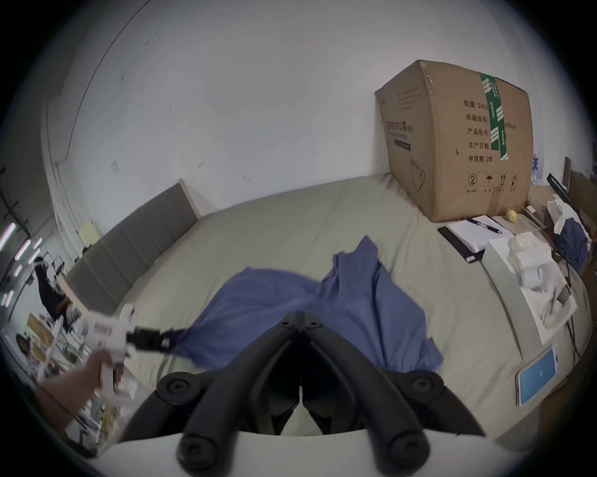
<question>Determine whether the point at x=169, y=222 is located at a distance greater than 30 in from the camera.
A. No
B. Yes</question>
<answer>B.</answer>
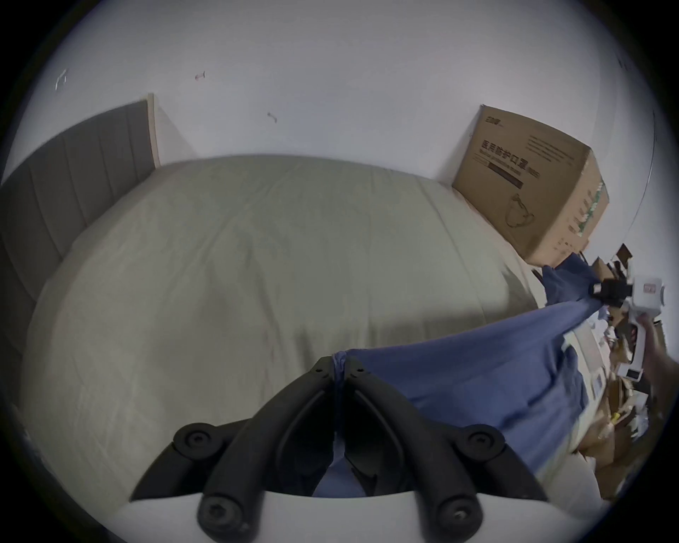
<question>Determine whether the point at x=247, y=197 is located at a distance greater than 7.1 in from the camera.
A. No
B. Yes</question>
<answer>B.</answer>
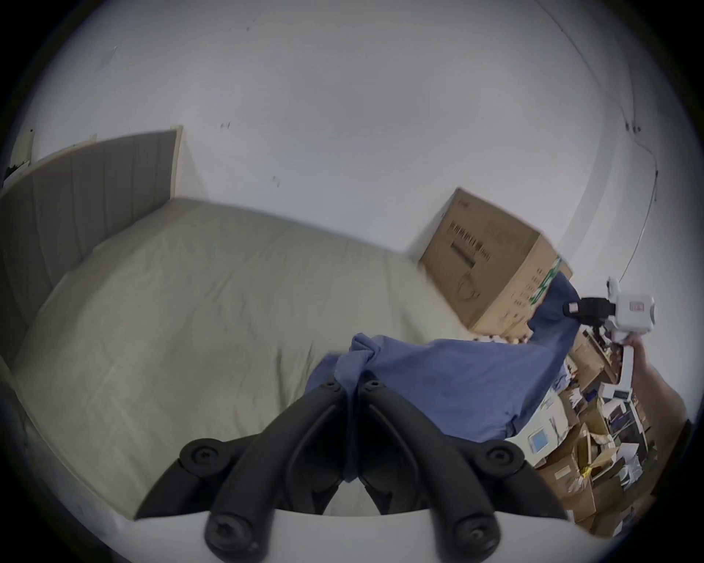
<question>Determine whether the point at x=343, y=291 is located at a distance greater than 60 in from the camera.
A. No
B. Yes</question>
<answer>A.</answer>
